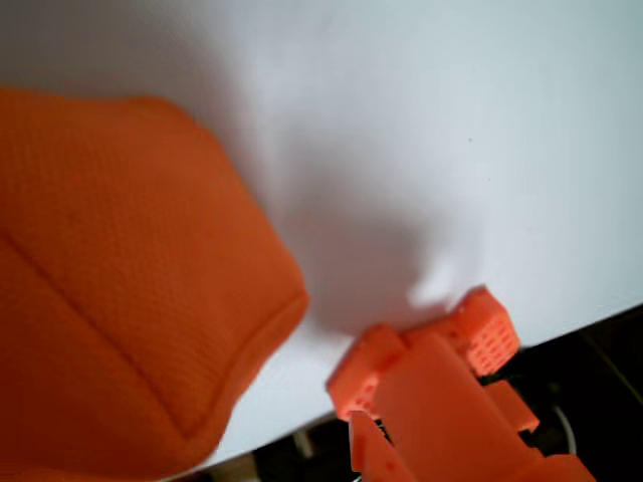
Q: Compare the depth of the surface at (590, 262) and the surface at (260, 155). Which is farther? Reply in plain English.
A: The surface at (590, 262) is deeper.
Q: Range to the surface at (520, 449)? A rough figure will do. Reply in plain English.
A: Estimated at 11 cm.
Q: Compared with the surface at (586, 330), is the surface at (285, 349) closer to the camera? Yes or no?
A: Yes
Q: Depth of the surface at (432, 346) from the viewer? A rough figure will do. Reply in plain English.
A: Close to 14 cm.
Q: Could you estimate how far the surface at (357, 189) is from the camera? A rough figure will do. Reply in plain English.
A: 11 cm or so.
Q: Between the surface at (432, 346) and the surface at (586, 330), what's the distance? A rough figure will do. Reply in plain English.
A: The distance is about 18 cm.
